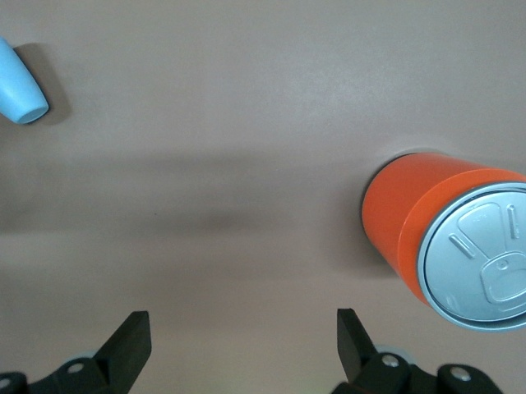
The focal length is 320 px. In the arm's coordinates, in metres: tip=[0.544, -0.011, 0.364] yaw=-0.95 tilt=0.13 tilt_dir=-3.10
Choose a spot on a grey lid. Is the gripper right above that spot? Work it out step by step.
Grey lid: at (472, 256)
Where the gripper would land: (272, 183)
Offset right in the picture: about 0.212 m
Offset up in the picture: about -0.039 m
Picture right, in the arm's axes = (cos(yaw), sin(yaw)) = (cos(-0.95), sin(-0.95)) = (0.582, -0.813)
Picture up, in the arm's axes = (-sin(yaw), cos(yaw)) = (0.813, 0.582)
Move = offset right * picture right + offset up * picture up = 0.212 * (0.582, -0.813) + (-0.039) * (0.813, 0.582) = (0.092, -0.195) m
Goal = tip + move = (0.544, -0.011) + (0.092, -0.195) = (0.636, -0.206) m
Distance to move = sqrt(0.092^2 + (-0.195)^2) = 0.216 m
Lined up (within 0.02 m)? 0.216 >= 0.02, so no
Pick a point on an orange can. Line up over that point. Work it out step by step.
Orange can: at (445, 217)
Where the gripper would land: (272, 183)
Offset right in the picture: about 0.180 m
Offset up in the picture: about 0.003 m
Picture right, in the arm's axes = (cos(yaw), sin(yaw)) = (cos(-0.95), sin(-0.95)) = (0.582, -0.813)
Picture up, in the arm's axes = (-sin(yaw), cos(yaw)) = (0.813, 0.582)
Move = offset right * picture right + offset up * picture up = 0.180 * (0.582, -0.813) + 0.003 * (0.813, 0.582) = (0.107, -0.145) m
Goal = tip + move = (0.544, -0.011) + (0.107, -0.145) = (0.651, -0.156) m
Distance to move = sqrt(0.107^2 + (-0.145)^2) = 0.180 m
Lined up already (within 0.02 m)? 0.180 >= 0.02, so no
